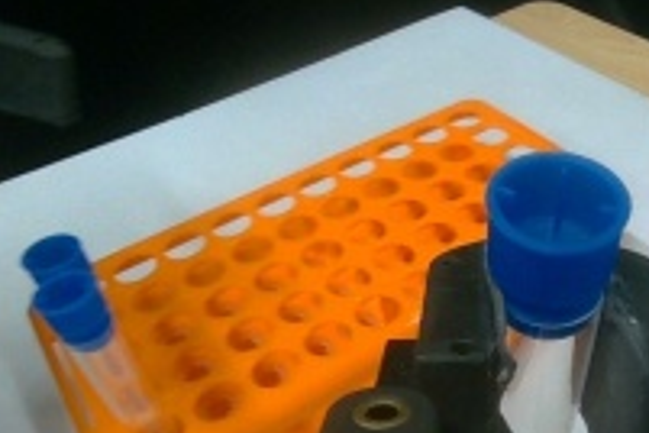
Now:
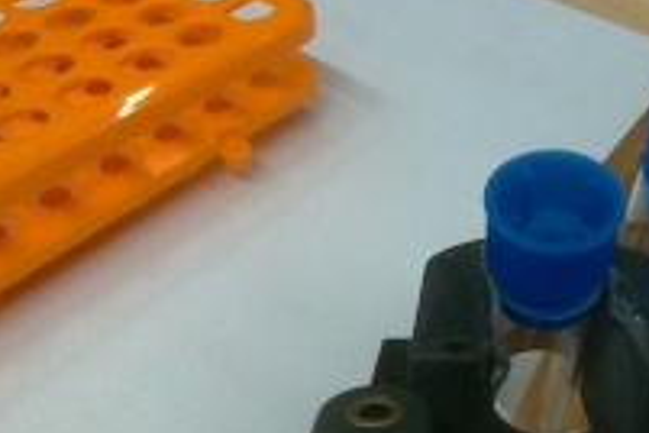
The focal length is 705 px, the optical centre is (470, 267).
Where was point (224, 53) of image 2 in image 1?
hidden
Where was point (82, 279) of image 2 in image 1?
hidden
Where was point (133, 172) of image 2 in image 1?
hidden
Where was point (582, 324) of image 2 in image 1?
on the gripper
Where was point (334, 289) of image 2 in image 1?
out of view
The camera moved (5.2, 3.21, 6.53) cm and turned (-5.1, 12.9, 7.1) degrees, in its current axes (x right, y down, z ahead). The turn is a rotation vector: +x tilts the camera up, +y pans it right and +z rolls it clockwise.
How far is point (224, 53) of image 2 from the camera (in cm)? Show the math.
Match in image 1: hidden, so can't triangulate
Depth ≈ 23.8 cm
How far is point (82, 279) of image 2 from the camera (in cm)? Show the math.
Match in image 1: hidden, so can't triangulate
Depth ≈ 23.2 cm
